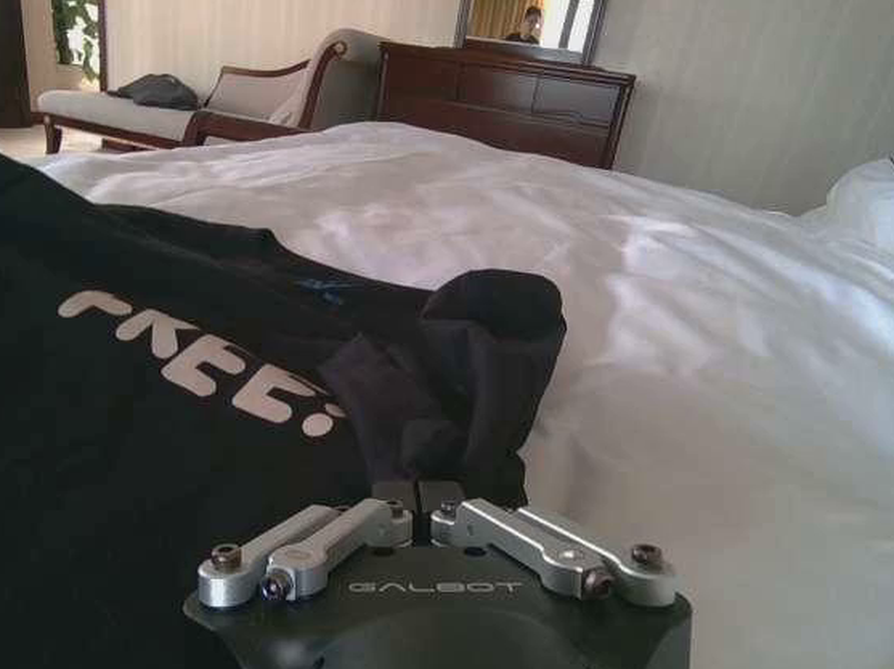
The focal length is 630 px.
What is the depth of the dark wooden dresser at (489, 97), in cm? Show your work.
True size ≈ 112.7 cm
Edge pixels: (382, 77), (622, 123)
Size in pixels = √((622 - 382)² + (123 - 77)²) = 244 px
Distance from the camera = focal length × true size / size in pixels = 630 × 112.7 / 244 = 291.0 cm
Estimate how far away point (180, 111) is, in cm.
334.0
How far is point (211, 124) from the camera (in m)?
1.750
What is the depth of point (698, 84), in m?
2.948
